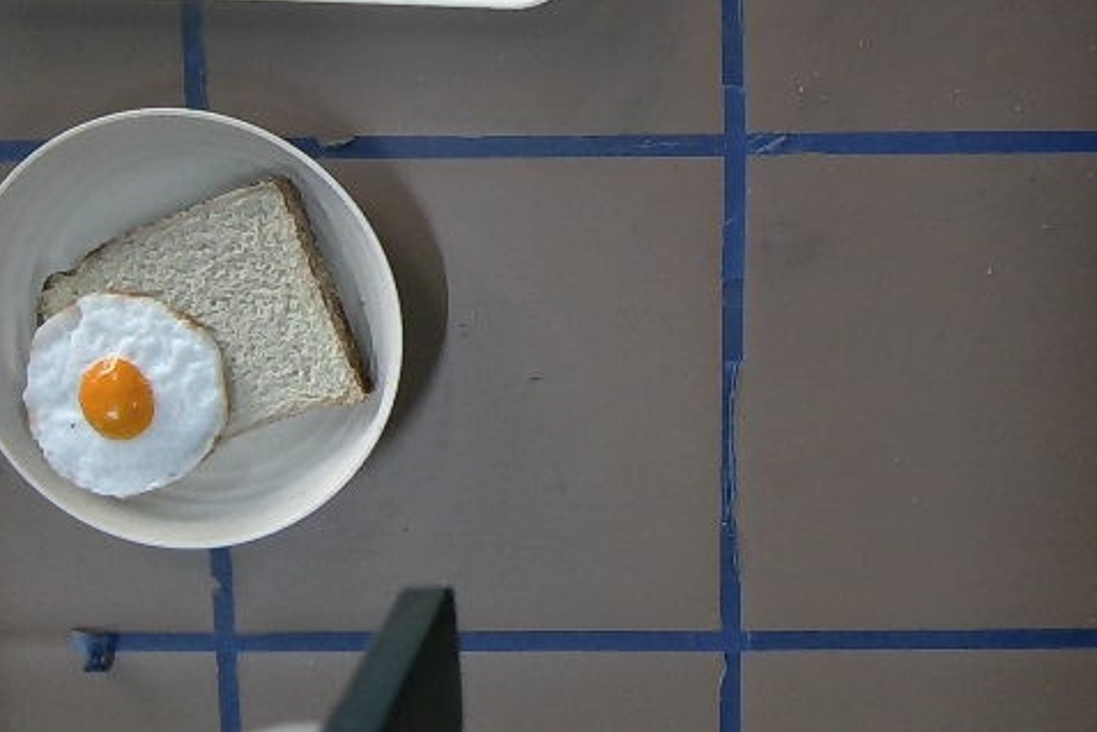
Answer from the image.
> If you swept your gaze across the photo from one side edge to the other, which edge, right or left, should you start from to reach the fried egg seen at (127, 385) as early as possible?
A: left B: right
A
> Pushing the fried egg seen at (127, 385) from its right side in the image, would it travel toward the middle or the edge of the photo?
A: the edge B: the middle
A
